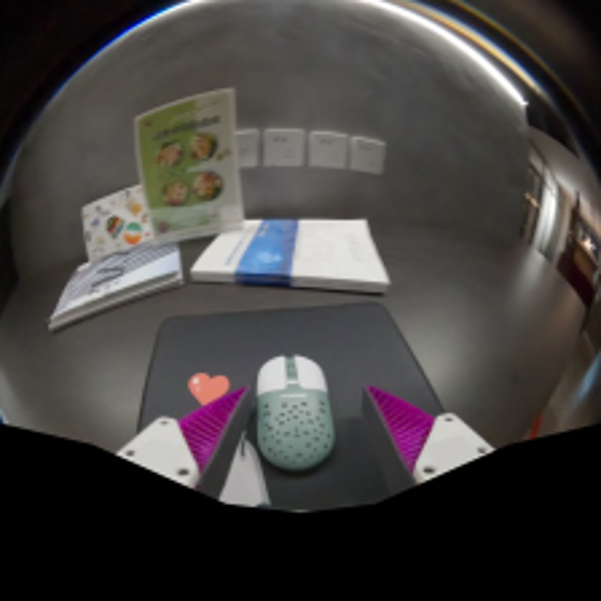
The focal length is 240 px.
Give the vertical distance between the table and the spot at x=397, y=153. approximately 8.4 inches
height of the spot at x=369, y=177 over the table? approximately 5.3 inches
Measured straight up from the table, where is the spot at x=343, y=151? approximately 7.6 inches
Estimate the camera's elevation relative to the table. approximately 7.9 inches
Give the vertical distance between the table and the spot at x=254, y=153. approximately 7.0 inches
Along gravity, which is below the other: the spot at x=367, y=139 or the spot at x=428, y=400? the spot at x=428, y=400
